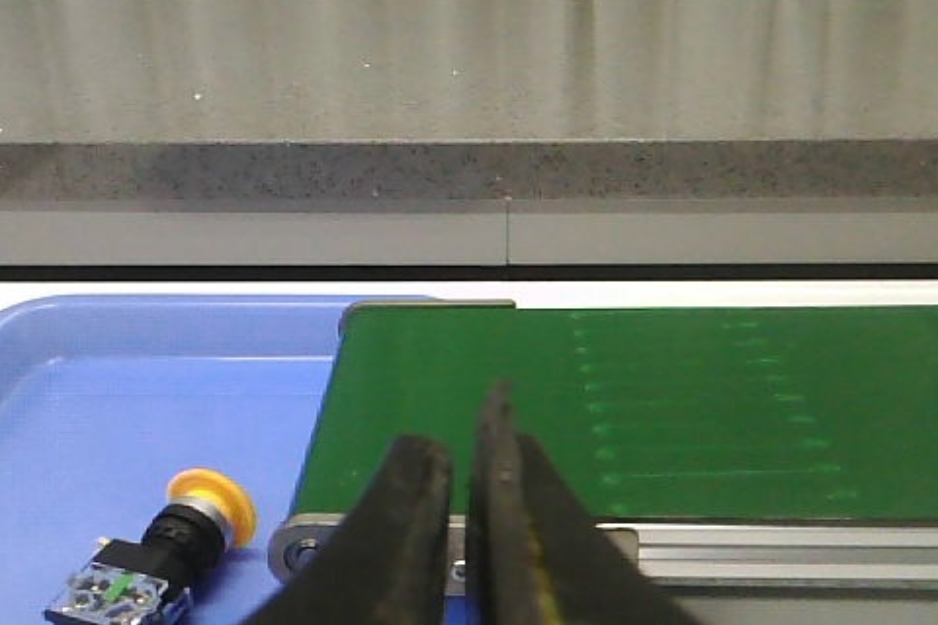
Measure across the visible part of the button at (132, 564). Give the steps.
Real span ≈ 4.1 cm
Endpoints: (101, 541), (190, 608)
Span in the image = √((190 - 101)² + (608 - 541)²) = 111 px
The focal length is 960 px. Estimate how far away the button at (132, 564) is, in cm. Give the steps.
Distance from the camera = focal length × real span / span in the image = 960 × 4.1 / 111 = 35.5 cm
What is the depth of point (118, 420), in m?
0.48
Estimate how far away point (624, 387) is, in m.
0.38
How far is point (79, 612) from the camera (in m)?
0.32
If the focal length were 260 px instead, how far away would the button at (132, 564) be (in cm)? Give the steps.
Distance from the camera = focal length × real span / span in the image = 260 × 4.1 / 111 = 9.6 cm
